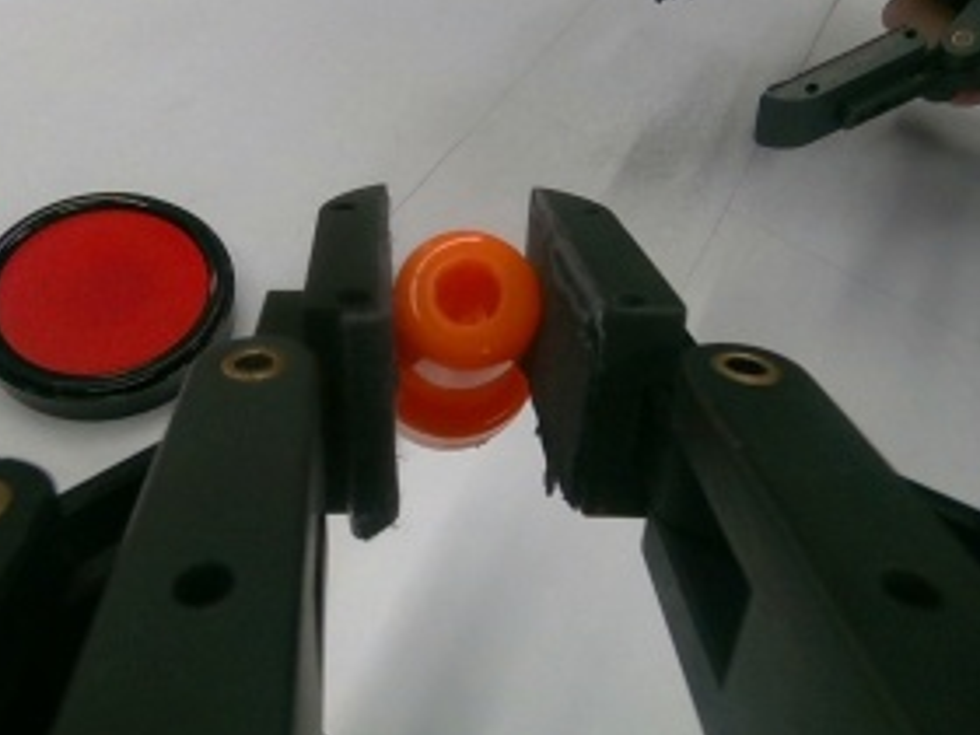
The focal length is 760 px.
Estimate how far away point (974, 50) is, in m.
0.191
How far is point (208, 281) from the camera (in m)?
0.208
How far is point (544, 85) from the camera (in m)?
0.297
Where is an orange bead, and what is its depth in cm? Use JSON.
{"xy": [463, 281], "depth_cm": 10.5}
